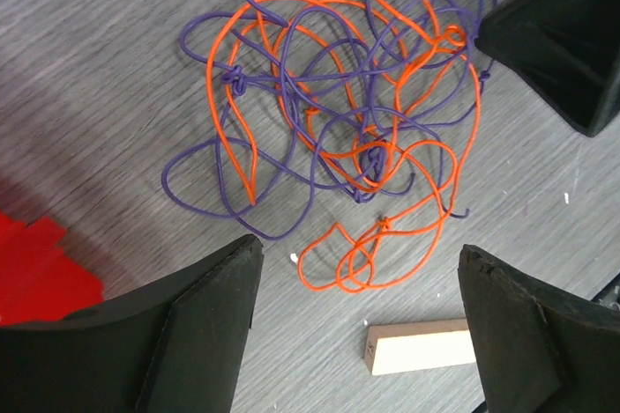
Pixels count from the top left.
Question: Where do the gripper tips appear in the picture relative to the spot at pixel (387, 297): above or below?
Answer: above

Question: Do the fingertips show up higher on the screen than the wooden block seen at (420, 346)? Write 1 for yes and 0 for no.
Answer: 1

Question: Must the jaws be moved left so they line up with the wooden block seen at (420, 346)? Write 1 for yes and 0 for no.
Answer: 0

